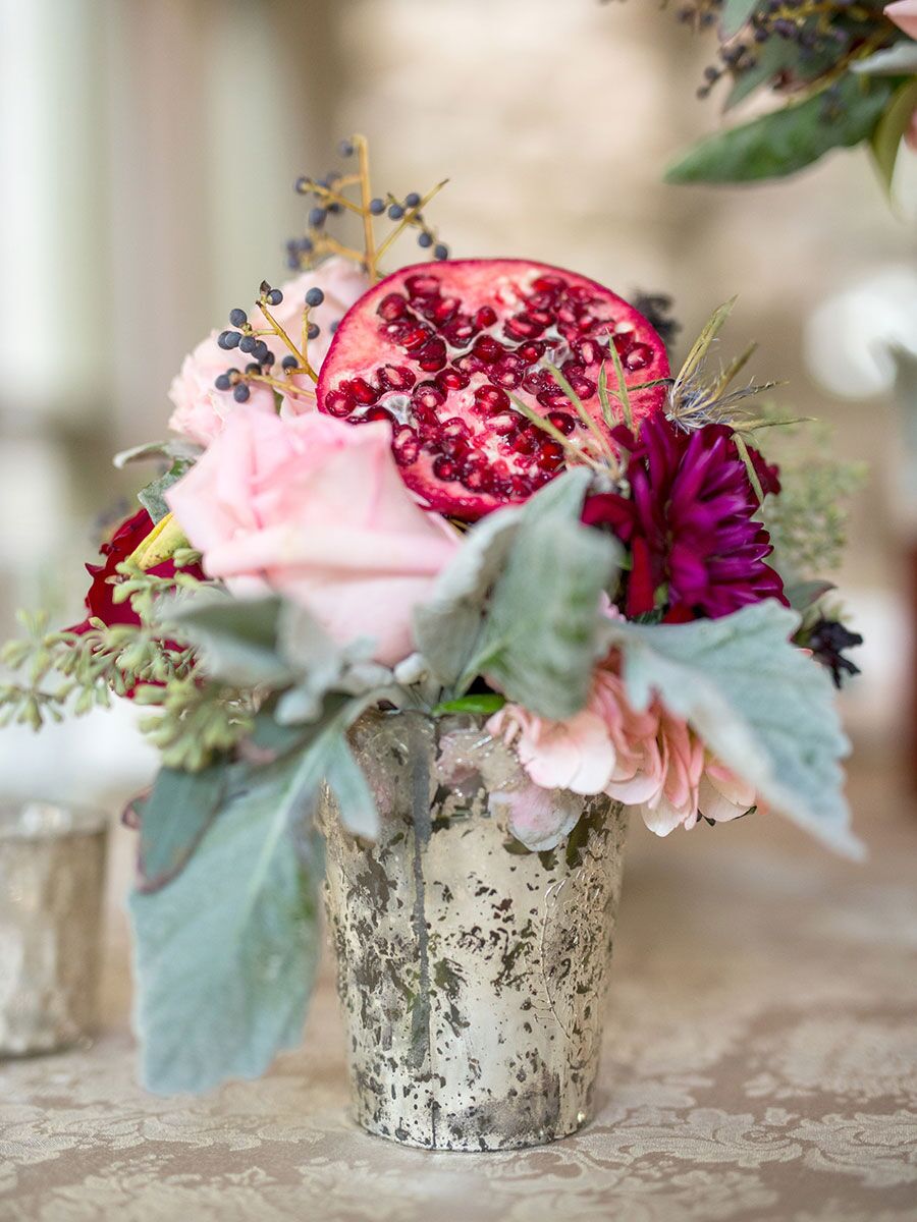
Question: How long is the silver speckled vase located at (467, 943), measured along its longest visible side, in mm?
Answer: 112 mm.

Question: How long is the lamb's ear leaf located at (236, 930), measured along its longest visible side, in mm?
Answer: 95 mm.

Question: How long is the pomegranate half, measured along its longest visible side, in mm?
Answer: 90 mm.

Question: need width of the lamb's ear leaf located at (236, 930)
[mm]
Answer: 44 mm.

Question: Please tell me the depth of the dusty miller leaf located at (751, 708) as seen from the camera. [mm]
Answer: 432 mm.

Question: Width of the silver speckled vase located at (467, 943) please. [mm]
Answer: 72 mm.

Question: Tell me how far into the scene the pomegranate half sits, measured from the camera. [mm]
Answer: 493 mm.

